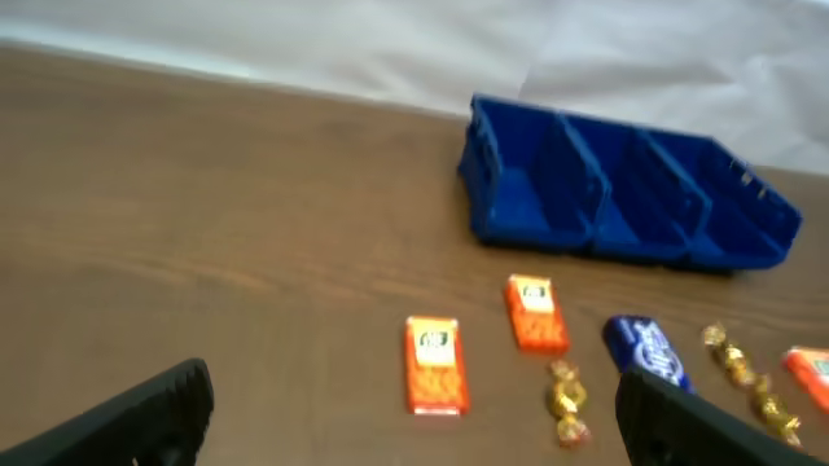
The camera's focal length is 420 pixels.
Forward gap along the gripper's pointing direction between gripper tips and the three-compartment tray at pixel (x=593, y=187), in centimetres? 28.6
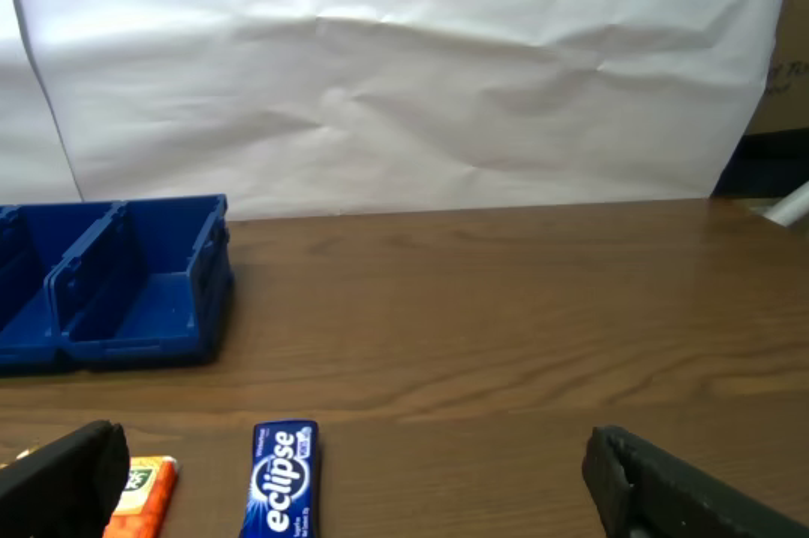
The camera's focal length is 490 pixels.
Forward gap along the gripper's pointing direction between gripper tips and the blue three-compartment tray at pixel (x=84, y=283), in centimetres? 24.8
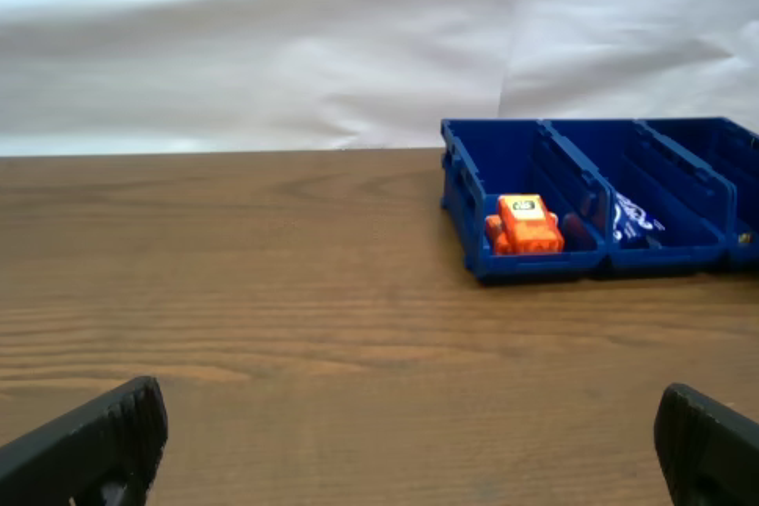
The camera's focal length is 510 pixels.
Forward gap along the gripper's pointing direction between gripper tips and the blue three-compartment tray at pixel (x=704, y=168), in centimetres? 32.8
